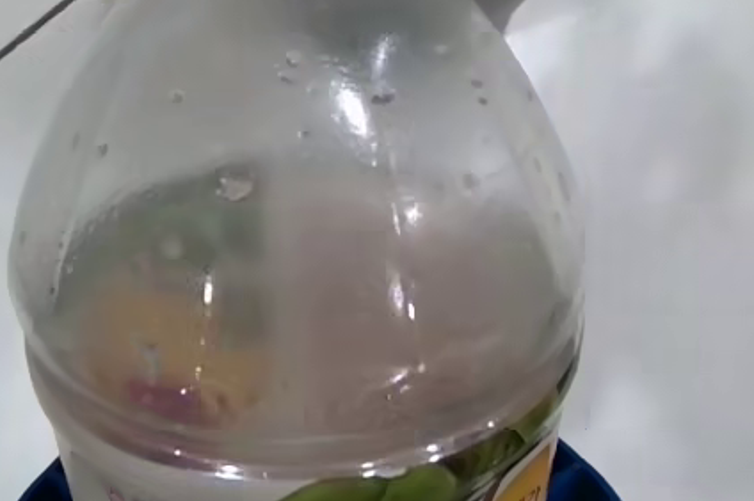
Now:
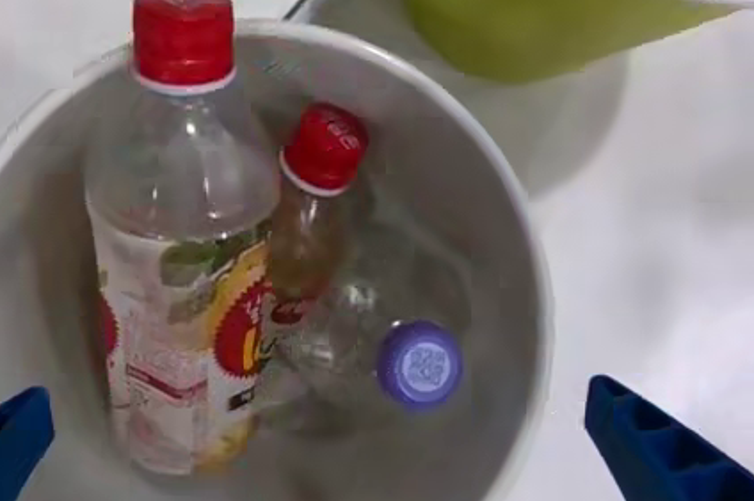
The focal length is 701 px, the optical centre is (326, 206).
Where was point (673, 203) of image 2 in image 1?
out of view
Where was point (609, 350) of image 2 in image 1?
out of view
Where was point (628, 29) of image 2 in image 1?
out of view
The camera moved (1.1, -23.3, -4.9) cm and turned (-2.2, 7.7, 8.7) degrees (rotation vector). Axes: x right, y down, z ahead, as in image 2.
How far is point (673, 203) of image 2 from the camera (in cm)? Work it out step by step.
Same point in image 1: out of view, so can't triangulate
Estimated depth ~ 50.4 cm
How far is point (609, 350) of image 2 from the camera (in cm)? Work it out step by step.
Same point in image 1: out of view, so can't triangulate
Estimated depth ~ 49.2 cm
